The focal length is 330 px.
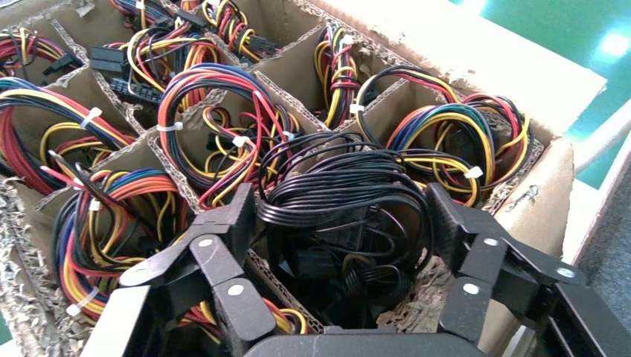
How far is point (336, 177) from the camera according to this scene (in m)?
0.145

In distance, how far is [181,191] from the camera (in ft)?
0.618

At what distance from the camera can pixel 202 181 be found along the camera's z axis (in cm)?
19.6

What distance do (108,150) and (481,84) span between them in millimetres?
255

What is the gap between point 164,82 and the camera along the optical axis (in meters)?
0.222

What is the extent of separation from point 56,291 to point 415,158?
20.3cm

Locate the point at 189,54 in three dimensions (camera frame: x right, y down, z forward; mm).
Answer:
(-89, -88, 224)

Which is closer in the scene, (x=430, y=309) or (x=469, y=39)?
(x=430, y=309)

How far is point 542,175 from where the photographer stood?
17.2cm

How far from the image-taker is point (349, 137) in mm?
180

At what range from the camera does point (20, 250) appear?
15.9cm

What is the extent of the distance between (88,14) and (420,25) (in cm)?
29.0

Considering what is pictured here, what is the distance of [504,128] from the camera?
0.195 m

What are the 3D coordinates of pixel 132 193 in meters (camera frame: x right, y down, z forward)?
(-0.100, 0.006, 0.173)

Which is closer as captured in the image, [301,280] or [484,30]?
[301,280]

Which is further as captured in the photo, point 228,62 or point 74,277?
point 228,62

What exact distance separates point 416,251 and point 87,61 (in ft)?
0.887

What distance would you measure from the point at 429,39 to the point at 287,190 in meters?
0.165

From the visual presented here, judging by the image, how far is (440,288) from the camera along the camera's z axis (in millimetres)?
150

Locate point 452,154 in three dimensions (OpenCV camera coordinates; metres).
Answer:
(0.088, -0.018, 0.212)

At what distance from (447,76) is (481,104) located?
0.032m
